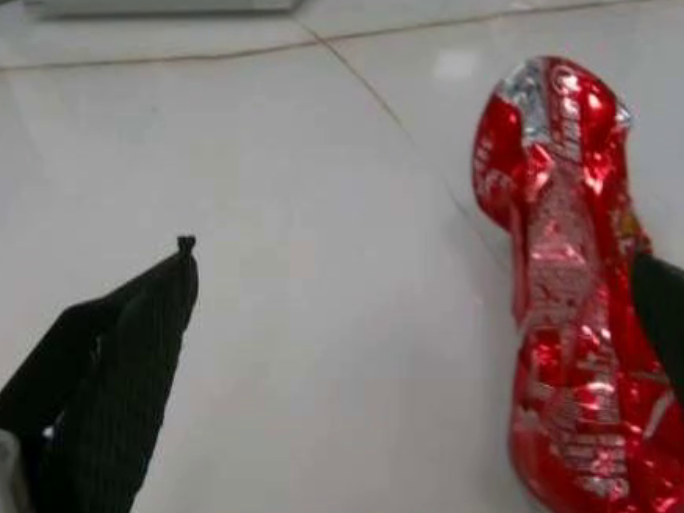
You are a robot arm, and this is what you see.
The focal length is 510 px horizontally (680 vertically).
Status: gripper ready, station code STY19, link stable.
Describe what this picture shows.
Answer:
A crumpled, shiny red wrapper lies on a glossy white tiled surface, with black gripper fingers at the left and right edges.
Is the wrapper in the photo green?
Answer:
No, the wrapper is red with some silver.
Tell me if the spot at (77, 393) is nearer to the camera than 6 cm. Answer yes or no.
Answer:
No.
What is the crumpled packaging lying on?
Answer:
It is lying on a white tiled surface.
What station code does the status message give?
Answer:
STY19
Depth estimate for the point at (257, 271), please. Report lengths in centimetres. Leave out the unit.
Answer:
22.9
